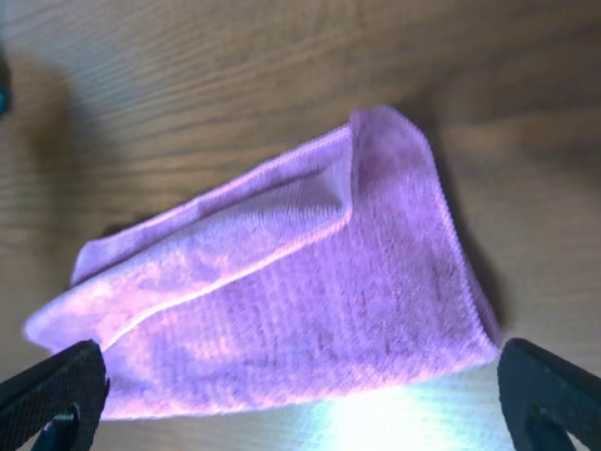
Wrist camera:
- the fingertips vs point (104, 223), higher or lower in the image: Lower.
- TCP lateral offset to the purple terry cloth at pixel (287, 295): 5 mm to the left.
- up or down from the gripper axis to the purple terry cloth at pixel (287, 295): Down.
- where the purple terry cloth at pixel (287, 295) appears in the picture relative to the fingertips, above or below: Above.
